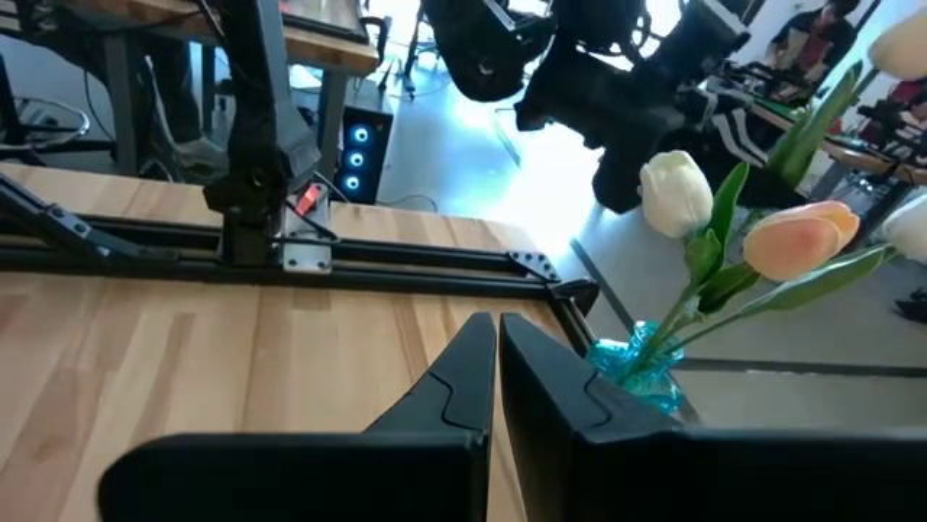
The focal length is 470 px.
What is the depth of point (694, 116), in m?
0.301
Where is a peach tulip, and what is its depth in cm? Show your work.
Position in the image: (803, 234)
Edges: (787, 210), (815, 267)
Apparent size = sqrt((815 - 787)^2 + (267 - 210)^2) = 64 px
True size: about 2.8 cm
Depth = focal length * true size / apparent size = 470 * 2.8 / 64 = 20.6 cm
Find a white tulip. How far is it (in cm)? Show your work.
Position in the image: (677, 196)
Edges: (654, 156), (692, 231)
Apparent size = sqrt((692 - 654)^2 + (231 - 156)^2) = 84 px
True size: about 4.3 cm
Depth = focal length * true size / apparent size = 470 * 4.3 / 84 = 24.1 cm
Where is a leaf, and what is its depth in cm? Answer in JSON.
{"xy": [703, 248], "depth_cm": 25.1}
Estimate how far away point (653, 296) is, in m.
2.348
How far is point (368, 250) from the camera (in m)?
0.562
